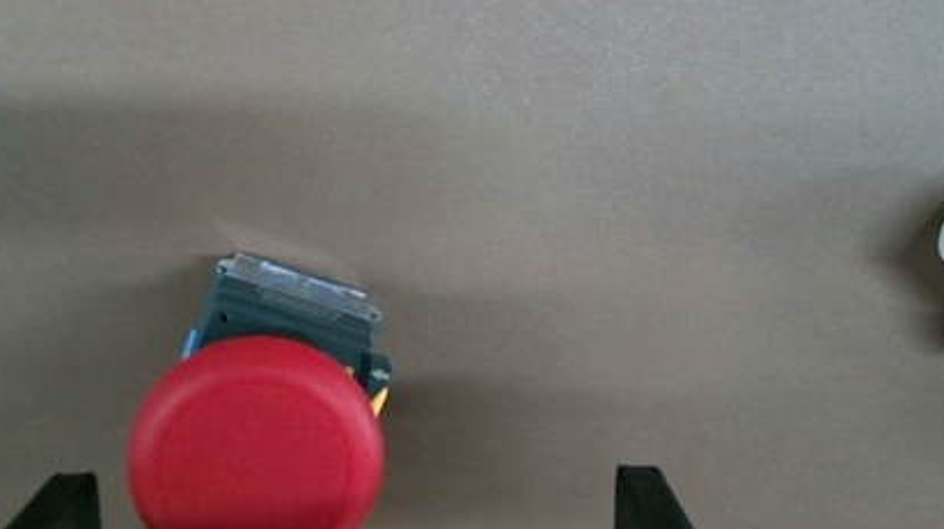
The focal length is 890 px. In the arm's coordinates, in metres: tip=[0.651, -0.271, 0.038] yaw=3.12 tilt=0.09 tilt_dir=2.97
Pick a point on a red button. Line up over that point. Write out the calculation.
Red button: pixel (255, 456)
Going straight down, the gripper lands at: (356, 399)
Gap right in the picture ≈ -0.015 m
Gap up in the picture ≈ 0.022 m (measured in the arm's xy plane; from this camera angle, the point appears below the landing spot)
Picture right, in the arm's axes = (cos(yaw), sin(yaw)) = (cos(3.12), sin(3.12)) = (-1.000, 0.022)
Picture up, in the arm's axes = (-sin(yaw), cos(yaw)) = (-0.022, -1.000)
Move = gap right × picture right + gap up × picture up = -0.015 × (-1.000, 0.022) + 0.022 × (-0.022, -1.000) = (0.015, -0.022) m
Target = tip + move = (0.651, -0.271) + (0.015, -0.022) = (0.666, -0.293) m
Distance to move = √(0.015² + (-0.022)²) = 0.027 m
Lined up already (within 0.02 m)? 0.027 ≥ 0.02, so no
